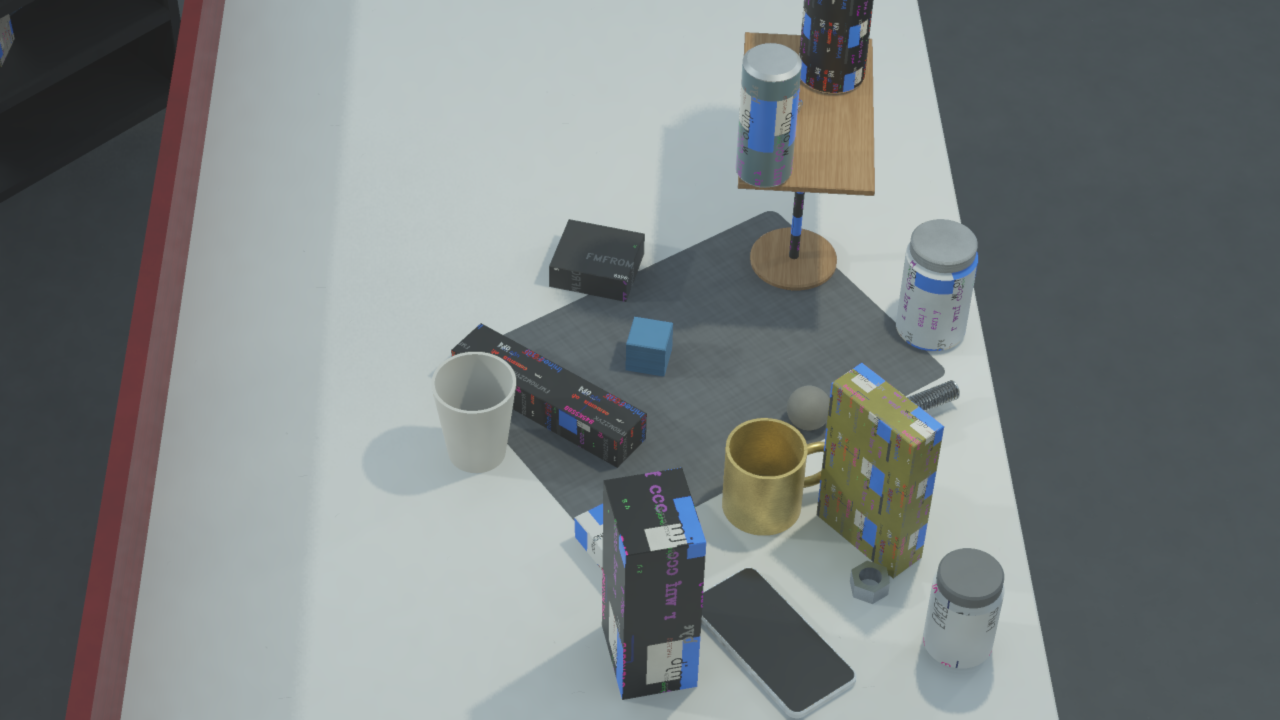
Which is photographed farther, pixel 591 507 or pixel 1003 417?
pixel 1003 417

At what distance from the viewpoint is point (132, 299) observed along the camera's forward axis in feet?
10.787

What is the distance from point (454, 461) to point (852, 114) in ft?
1.660

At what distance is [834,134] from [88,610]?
32.26 inches

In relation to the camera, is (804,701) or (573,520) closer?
(804,701)

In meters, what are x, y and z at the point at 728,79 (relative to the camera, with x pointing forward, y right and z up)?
(2.550, 0.099, 0.314)

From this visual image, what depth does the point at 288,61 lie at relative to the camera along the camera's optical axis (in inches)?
100.68

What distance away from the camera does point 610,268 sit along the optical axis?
229.1cm

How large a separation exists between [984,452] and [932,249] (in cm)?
20.0

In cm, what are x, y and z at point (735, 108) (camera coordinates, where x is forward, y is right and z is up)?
(251.6, 10.5, 27.7)

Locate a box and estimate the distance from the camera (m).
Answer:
(597,260), 2.299 m

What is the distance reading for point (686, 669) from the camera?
6.407 ft

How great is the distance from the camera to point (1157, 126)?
359.9cm

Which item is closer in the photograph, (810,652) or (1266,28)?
(810,652)

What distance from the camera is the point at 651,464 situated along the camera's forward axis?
215.2 cm

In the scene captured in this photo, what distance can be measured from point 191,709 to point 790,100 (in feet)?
2.457

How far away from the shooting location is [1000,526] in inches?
82.98

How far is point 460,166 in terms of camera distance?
8.006 ft

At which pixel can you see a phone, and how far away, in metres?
(774, 643), 2.000 metres
